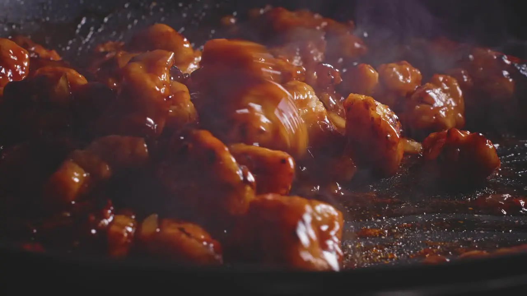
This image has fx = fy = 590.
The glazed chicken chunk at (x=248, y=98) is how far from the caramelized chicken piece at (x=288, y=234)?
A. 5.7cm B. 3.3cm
A
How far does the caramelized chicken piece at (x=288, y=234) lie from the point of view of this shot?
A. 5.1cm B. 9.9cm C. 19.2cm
C
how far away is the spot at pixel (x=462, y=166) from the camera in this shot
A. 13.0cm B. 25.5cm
B
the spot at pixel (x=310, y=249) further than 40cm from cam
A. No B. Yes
A
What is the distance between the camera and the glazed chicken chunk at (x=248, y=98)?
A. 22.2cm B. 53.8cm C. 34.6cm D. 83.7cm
A
